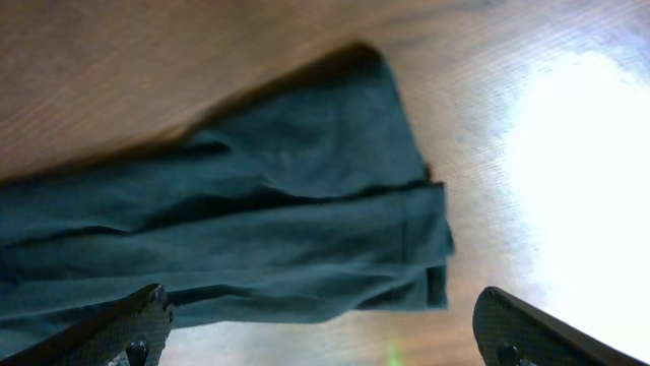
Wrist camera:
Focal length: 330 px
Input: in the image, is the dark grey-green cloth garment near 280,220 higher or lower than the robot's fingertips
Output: Higher.
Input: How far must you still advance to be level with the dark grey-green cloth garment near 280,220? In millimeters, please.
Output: About 107 millimeters.
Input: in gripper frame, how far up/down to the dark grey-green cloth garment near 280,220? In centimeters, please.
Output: 4 centimeters down.
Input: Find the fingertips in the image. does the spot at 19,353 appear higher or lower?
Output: Lower.
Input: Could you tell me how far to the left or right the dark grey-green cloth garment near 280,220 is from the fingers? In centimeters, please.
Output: 3 centimeters to the left.
